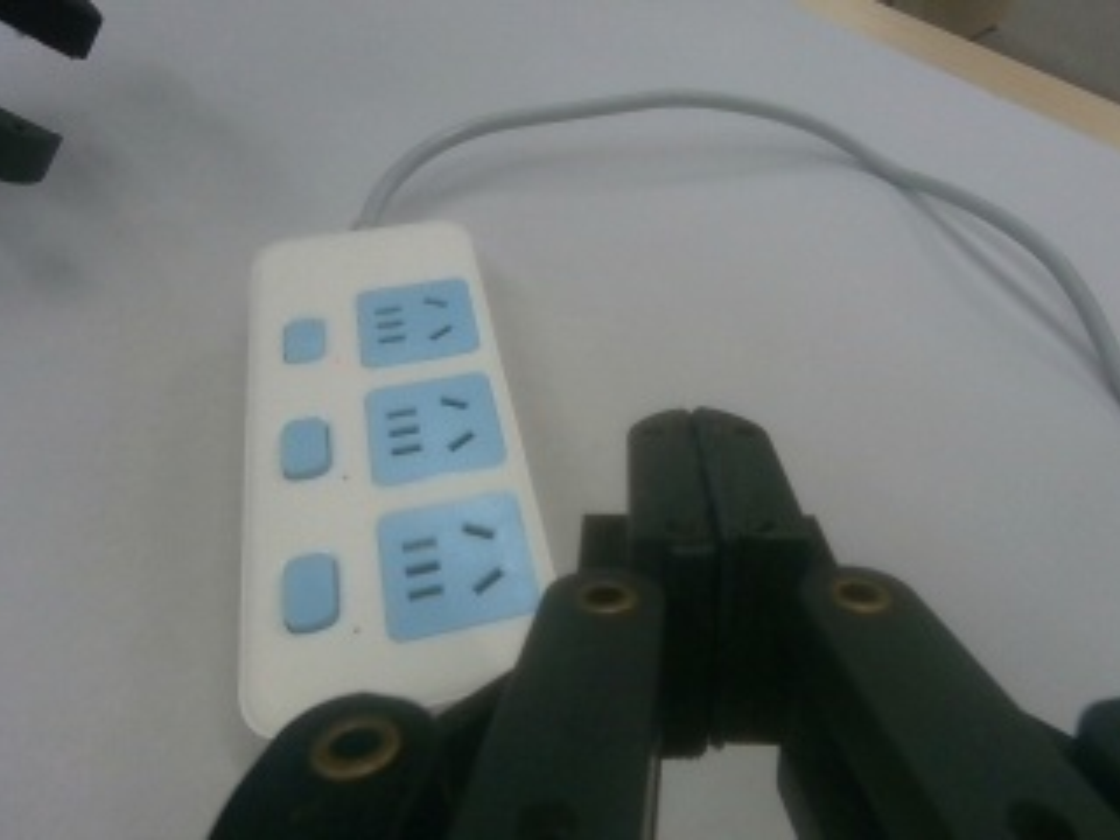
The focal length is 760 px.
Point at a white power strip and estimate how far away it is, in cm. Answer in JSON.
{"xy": [397, 572], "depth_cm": 17.7}
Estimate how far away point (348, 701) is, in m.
0.061
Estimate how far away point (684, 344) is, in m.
0.271
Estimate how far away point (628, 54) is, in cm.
40.3
